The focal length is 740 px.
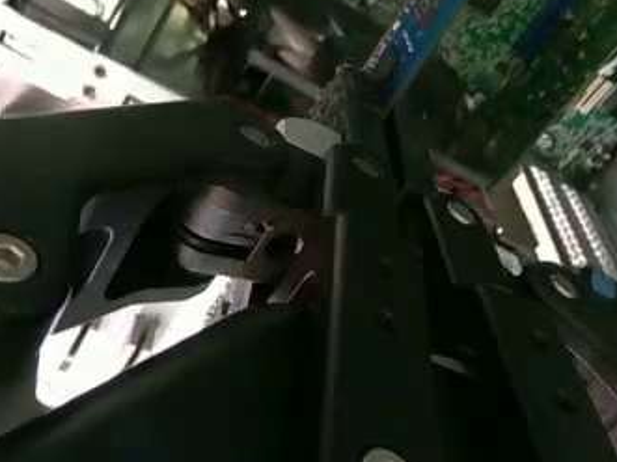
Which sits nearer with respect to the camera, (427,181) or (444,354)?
(444,354)

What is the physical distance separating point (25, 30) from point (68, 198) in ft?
0.43

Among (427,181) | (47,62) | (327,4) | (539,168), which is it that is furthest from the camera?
(539,168)

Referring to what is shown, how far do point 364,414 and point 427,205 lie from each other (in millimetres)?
60

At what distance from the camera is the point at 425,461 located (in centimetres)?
7.2

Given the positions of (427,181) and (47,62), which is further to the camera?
(47,62)

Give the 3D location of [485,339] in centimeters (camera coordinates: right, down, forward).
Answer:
(2.3, 1.4, 9.6)

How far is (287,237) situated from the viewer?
4.53 inches

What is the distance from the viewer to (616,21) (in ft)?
0.96

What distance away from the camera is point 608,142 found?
392mm

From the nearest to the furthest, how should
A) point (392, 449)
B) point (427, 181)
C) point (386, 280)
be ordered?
point (392, 449)
point (386, 280)
point (427, 181)

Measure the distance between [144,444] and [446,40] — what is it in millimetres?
324

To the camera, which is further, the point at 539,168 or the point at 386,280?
the point at 539,168

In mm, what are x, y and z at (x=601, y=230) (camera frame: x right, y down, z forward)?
(147, -1, 370)

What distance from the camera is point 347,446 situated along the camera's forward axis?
2.73 inches

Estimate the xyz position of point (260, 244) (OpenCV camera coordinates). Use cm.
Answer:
(-0.7, 0.2, 11.5)

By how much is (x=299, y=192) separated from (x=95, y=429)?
0.195ft

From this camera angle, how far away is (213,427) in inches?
2.87

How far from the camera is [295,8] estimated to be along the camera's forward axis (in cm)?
27.5

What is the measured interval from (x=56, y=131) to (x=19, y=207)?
17 mm

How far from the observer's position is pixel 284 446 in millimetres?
75

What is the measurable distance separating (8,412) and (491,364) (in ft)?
0.18

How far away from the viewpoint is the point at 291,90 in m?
0.22
